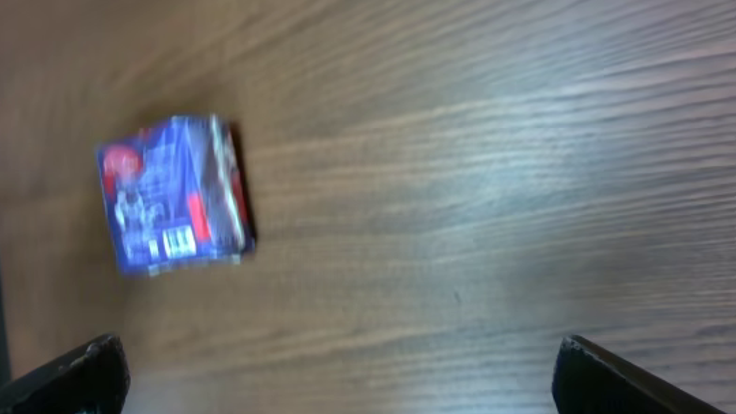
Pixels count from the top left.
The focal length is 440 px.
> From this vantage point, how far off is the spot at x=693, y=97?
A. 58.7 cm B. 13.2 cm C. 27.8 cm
C
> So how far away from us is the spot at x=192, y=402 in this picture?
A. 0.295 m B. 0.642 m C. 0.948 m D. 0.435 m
D
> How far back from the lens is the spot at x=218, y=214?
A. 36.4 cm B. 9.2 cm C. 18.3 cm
A
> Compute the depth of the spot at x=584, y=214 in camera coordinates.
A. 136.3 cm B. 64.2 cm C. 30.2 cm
C
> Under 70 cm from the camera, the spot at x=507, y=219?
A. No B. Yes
B
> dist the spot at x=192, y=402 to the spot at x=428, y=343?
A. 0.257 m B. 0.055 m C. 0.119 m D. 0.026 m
A
